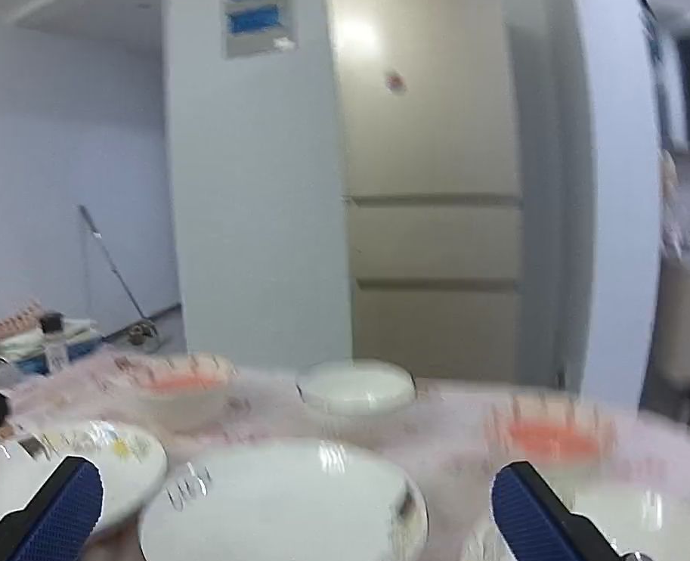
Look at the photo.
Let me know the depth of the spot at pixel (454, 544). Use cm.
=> 28.7
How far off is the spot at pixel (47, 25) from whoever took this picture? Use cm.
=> 232.9
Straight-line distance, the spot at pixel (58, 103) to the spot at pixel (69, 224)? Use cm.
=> 88.5
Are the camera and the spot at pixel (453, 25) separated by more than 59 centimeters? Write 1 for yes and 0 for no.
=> 1
